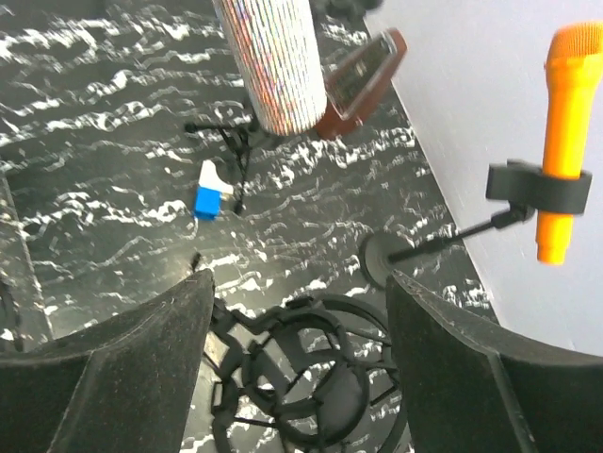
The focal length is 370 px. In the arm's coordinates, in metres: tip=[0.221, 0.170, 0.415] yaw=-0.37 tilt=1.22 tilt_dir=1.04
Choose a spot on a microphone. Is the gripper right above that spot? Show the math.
Microphone: pixel (575, 61)
Going straight down, the gripper lands at: (183, 330)
Gap right in the picture ~ 0.274 m
Gap up in the picture ~ 0.219 m
Picture right, in the arm's axes = (cos(yaw), sin(yaw)) = (cos(-0.37), sin(-0.37)) = (0.932, -0.362)
Picture up, in the arm's axes = (-sin(yaw), cos(yaw)) = (0.362, 0.932)
Move = gap right * picture right + gap up * picture up = 0.274 * (0.932, -0.362) + 0.219 * (0.362, 0.932) = (0.335, 0.105) m
New position = tip + move = (0.221, 0.170) + (0.335, 0.105) = (0.556, 0.275) m
Distance to move = sqrt(0.335**2 + 0.105**2) = 0.351 m
Lined up (within 0.02 m)? 0.351 >= 0.02, so no
